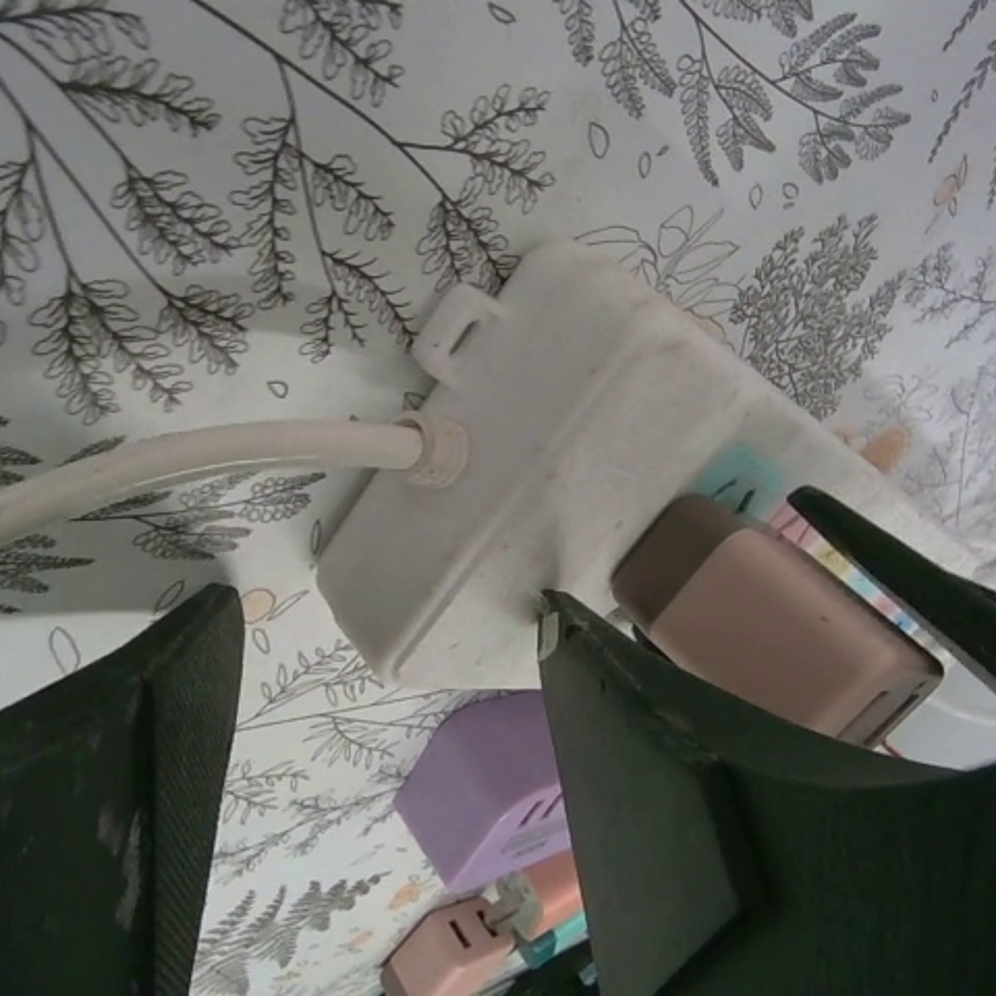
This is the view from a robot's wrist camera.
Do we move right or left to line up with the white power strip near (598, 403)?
right
